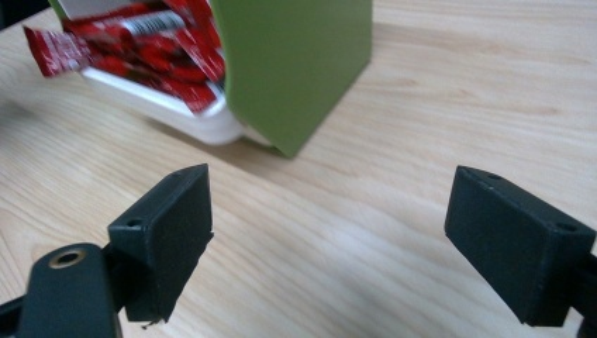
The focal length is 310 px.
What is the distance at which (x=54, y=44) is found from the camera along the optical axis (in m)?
0.167

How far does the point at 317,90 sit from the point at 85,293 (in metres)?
0.160

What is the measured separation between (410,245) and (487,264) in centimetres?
6.7

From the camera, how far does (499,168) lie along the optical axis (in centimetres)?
16.5

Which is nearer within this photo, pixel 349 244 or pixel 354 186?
pixel 349 244

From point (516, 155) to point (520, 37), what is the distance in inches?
5.09

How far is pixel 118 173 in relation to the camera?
0.210 meters

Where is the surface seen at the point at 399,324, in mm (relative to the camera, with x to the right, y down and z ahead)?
(41, 64, 125)

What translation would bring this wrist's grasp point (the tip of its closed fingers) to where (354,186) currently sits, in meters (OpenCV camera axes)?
(0.023, 0.004, 0.060)

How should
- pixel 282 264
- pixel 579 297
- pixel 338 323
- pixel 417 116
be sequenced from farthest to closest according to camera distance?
1. pixel 417 116
2. pixel 282 264
3. pixel 338 323
4. pixel 579 297

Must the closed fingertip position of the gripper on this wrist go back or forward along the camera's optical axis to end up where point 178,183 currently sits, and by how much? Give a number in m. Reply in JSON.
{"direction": "back", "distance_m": 0.034}

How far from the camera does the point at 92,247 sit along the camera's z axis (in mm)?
62

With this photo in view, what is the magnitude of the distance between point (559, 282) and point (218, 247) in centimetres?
13.8

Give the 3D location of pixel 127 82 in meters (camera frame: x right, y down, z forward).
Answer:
(-0.090, -0.046, 0.161)

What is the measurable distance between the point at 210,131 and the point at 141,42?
5.9 cm

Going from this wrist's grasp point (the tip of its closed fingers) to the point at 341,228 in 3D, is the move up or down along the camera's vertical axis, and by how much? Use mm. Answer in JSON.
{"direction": "down", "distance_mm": 24}

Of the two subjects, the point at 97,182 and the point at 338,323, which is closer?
the point at 338,323

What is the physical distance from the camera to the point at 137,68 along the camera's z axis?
6.27 inches

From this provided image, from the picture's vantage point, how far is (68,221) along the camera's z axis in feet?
0.621

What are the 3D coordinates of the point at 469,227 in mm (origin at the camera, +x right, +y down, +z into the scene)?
(48, 17, 86)

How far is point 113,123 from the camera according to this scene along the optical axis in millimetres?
250

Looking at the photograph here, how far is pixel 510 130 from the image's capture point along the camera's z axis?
18.0 centimetres

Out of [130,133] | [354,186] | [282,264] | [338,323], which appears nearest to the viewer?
[338,323]

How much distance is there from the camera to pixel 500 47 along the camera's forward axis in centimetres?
23.4

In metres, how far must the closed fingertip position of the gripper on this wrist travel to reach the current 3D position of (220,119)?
0.056

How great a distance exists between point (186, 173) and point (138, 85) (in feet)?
0.324
